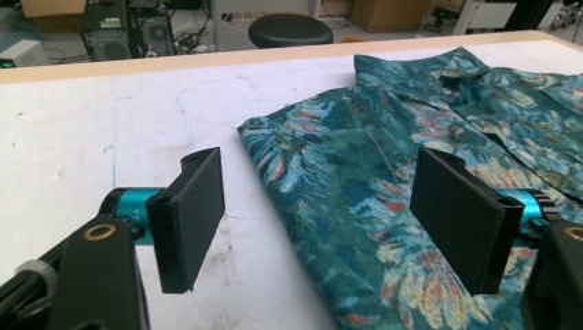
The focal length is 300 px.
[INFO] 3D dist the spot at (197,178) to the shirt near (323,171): 142 mm
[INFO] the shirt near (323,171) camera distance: 215 mm
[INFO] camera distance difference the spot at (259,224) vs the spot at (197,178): 98 mm
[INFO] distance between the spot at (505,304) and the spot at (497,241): 121 mm
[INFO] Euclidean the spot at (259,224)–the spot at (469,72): 284 mm
